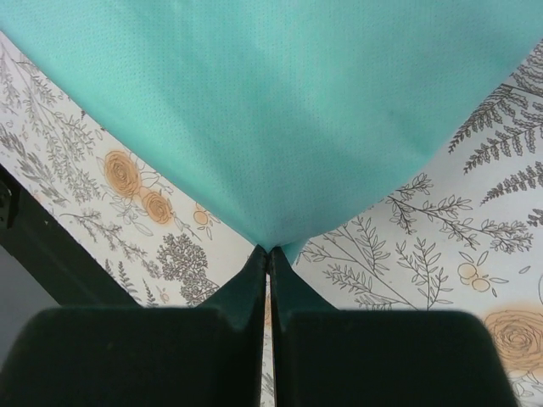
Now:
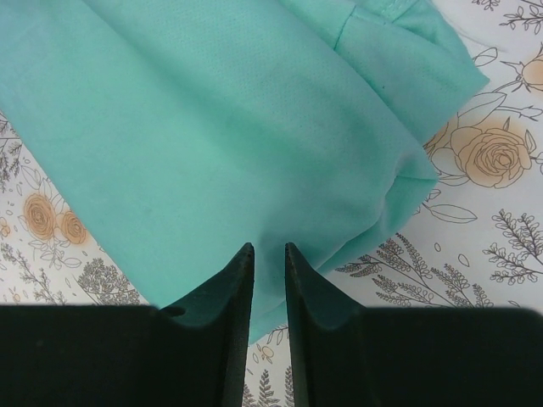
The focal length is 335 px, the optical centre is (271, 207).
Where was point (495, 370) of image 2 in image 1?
on the gripper
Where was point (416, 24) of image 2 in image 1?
out of view
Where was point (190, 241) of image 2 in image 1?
out of view
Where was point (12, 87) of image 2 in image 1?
out of view
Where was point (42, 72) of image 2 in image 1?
out of view
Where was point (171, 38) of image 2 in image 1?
out of view
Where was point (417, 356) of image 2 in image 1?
on the gripper
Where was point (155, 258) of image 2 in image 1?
out of view
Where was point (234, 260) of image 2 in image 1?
on the gripper
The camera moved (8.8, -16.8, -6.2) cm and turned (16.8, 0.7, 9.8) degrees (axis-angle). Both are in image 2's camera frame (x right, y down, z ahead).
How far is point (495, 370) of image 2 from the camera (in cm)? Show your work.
In image 1: it moves with the camera, so can't triangulate
Depth by eye ≈ 3.0 cm
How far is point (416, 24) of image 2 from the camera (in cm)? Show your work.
In image 1: out of view, so can't triangulate
Depth by eye ≈ 14.4 cm
